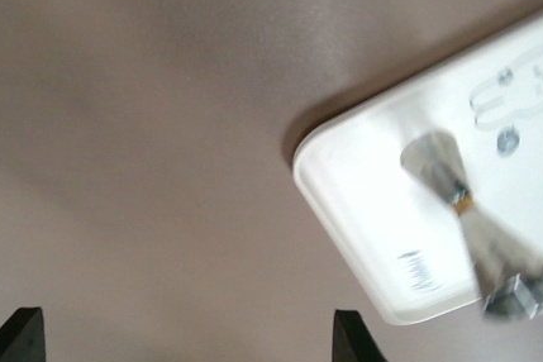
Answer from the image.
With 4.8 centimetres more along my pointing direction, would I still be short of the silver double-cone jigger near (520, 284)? Yes.
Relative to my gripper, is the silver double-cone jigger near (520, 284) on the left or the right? That's right.
